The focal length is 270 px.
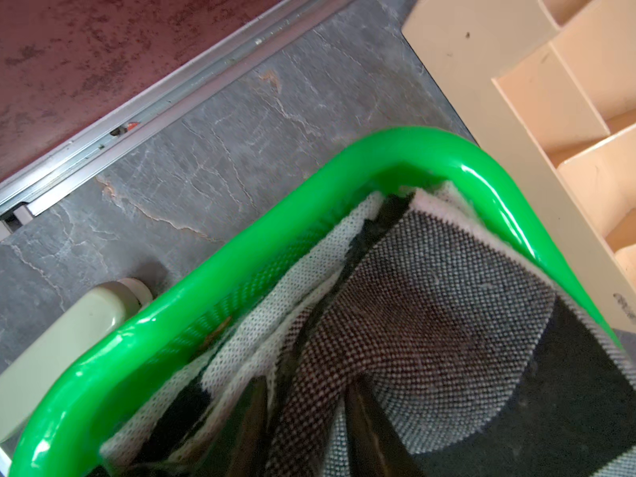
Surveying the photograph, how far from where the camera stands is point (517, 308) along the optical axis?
12.0 cm

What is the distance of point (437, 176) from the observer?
143mm

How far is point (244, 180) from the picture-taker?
21.3 centimetres

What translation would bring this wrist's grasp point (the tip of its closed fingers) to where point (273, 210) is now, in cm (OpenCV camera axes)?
(-1.7, -6.2, 3.1)

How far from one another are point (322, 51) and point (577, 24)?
184mm

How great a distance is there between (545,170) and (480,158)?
121 millimetres

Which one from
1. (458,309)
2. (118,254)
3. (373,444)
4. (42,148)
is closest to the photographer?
(373,444)

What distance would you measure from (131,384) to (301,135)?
191 millimetres

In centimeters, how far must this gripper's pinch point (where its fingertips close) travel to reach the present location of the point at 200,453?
5.1

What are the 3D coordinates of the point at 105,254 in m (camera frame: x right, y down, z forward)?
(-0.158, 0.011, 0.191)

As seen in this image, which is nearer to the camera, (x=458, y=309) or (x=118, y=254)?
(x=458, y=309)

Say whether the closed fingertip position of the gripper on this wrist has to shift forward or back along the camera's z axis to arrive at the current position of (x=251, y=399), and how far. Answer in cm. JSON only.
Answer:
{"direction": "back", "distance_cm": 1.7}

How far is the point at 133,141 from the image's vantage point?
202mm

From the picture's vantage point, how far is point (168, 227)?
0.657 feet

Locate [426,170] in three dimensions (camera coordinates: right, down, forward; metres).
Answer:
(0.056, -0.033, 0.140)

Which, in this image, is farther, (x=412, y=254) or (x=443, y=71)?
(x=443, y=71)

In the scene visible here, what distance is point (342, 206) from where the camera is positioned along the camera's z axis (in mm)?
134

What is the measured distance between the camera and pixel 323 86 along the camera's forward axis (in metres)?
0.229

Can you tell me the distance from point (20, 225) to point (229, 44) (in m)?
0.228

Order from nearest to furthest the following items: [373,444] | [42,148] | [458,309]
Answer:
[373,444] → [458,309] → [42,148]

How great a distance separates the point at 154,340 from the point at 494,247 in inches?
6.18

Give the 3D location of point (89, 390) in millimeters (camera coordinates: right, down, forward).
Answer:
(-97, 60, 109)

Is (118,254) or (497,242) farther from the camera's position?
(118,254)

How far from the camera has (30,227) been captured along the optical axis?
0.598 ft

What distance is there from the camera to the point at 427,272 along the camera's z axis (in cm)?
11.6

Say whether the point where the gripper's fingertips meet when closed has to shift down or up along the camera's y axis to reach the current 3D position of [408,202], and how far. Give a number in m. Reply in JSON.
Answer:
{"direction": "up", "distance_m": 0.065}

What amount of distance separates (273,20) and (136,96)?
0.154m
